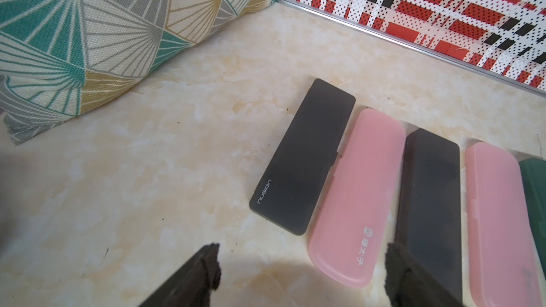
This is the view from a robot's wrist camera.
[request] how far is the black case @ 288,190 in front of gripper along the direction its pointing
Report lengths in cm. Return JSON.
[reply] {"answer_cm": 12.2}
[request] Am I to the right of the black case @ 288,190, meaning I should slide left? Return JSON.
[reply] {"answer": true}
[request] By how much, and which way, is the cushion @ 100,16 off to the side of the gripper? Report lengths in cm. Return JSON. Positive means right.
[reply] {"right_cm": -17.5}
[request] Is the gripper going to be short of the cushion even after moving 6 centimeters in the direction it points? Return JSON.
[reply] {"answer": true}
